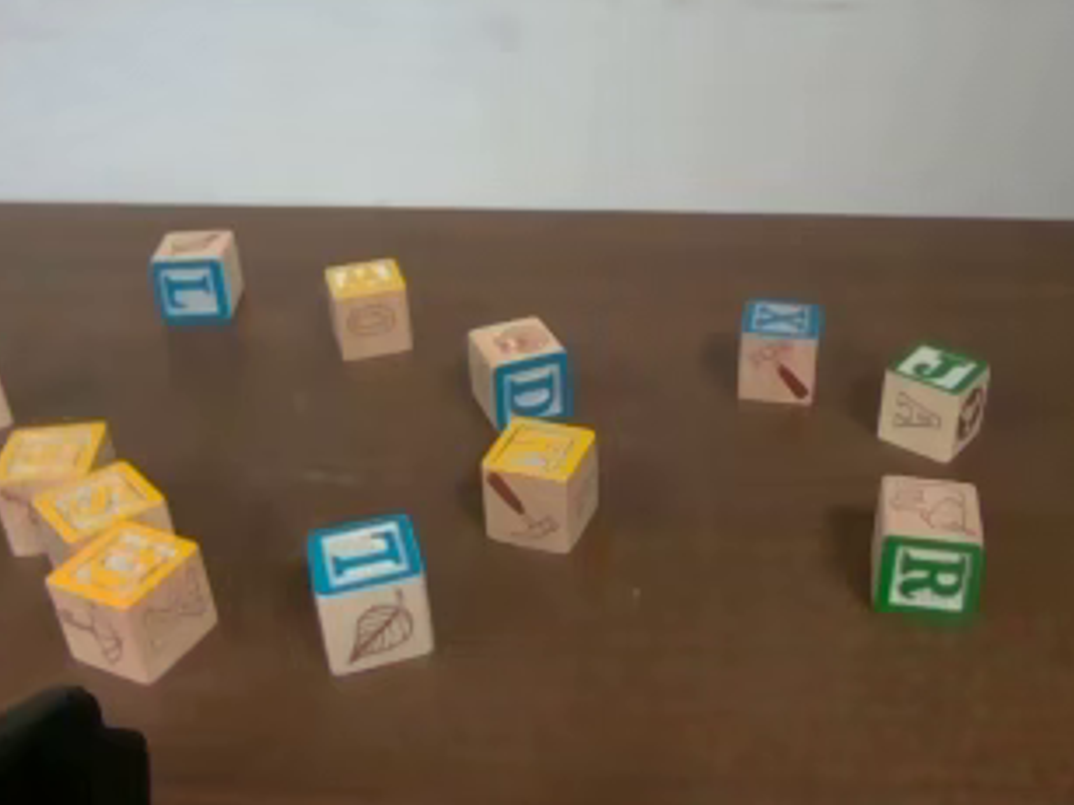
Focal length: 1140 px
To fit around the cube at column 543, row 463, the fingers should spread 4 cm.
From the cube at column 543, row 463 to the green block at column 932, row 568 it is 13 cm.
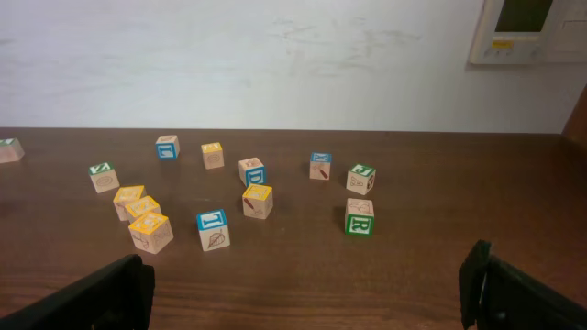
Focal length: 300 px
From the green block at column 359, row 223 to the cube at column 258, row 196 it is 12 cm.
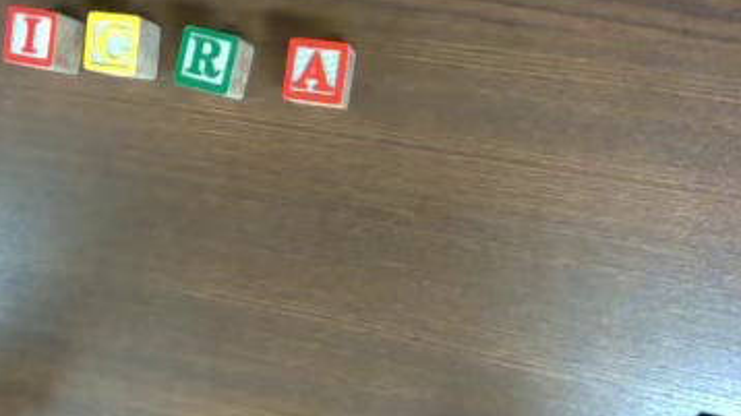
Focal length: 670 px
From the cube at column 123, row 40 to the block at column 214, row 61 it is 5 cm.
